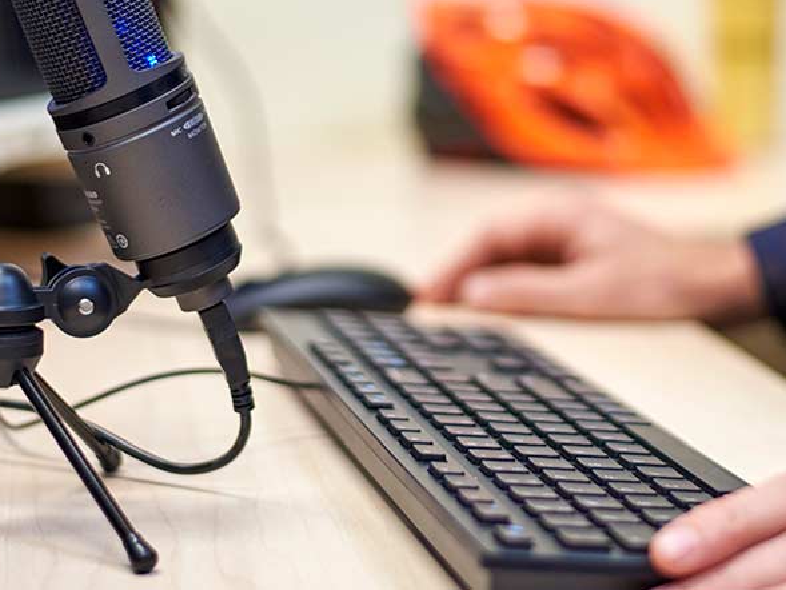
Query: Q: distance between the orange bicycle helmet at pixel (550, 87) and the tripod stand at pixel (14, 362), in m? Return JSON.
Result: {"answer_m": 0.80}
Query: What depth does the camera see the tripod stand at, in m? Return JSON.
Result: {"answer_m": 0.92}
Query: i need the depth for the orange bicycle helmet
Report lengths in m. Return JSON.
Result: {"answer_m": 1.67}
